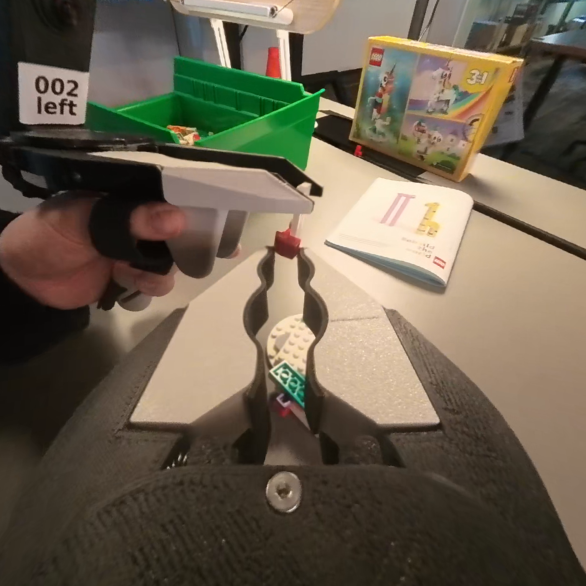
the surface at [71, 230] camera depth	5.8 in.
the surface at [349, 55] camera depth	140.3 in.
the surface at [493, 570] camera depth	1.8 in.
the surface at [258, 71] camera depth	108.3 in.
